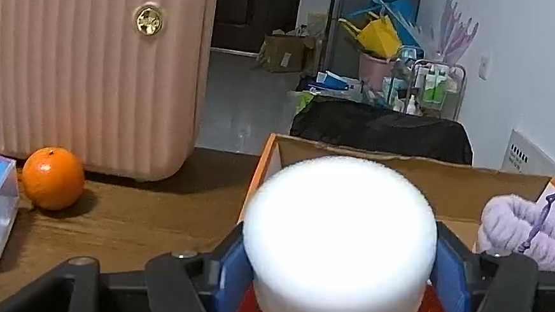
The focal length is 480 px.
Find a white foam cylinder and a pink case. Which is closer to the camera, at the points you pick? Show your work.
White foam cylinder: pixel (340, 237), depth ≈ 12.5 cm
Pink case: pixel (79, 39), depth ≈ 41.0 cm
Comparison: 12.5 < 41.0
Closer to the camera: white foam cylinder
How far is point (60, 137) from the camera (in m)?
0.438
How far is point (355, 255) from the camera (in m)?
0.122
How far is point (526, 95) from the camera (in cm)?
156.6
